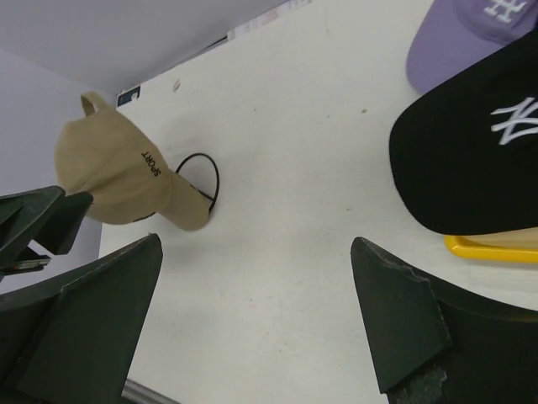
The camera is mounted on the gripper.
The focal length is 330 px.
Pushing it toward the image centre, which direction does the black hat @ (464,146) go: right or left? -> left
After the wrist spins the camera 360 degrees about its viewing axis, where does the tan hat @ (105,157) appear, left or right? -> left
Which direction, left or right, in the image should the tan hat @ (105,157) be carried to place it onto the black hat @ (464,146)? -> right
